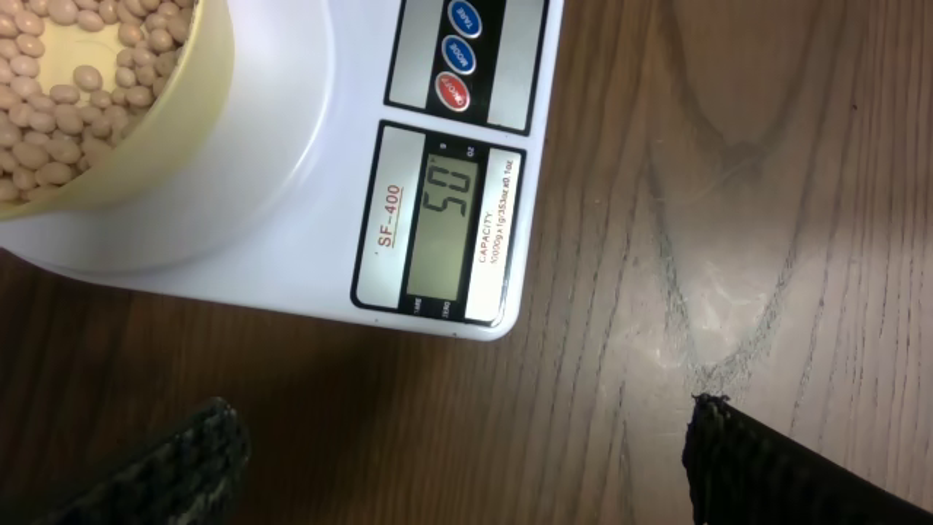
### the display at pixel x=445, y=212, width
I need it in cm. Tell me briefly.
Close to 1.9 centimetres.

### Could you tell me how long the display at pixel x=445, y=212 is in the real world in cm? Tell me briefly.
That's around 5.1 centimetres.

